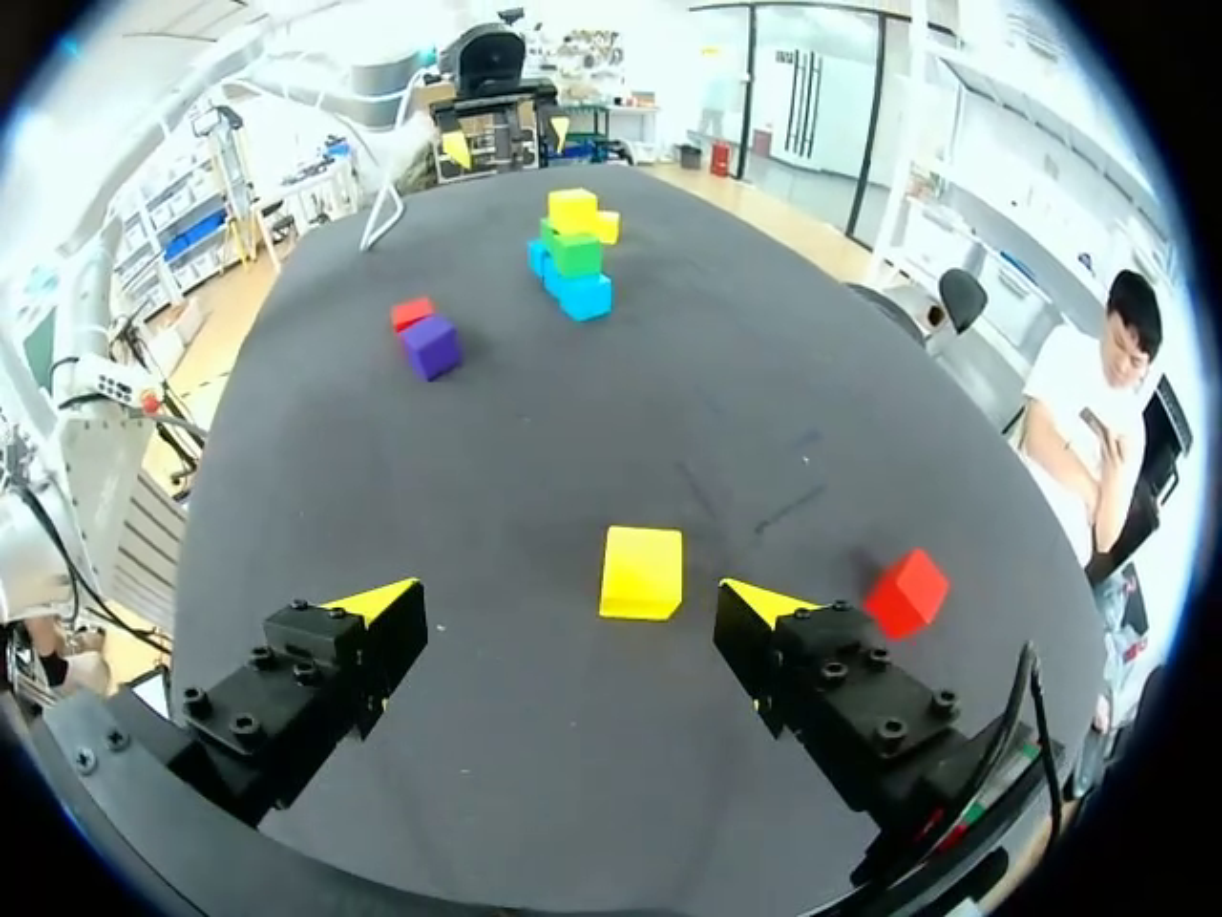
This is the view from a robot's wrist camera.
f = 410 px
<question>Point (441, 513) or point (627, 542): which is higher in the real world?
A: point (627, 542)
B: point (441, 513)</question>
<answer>A</answer>
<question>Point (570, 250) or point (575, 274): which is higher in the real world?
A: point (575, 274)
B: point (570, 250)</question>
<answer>B</answer>
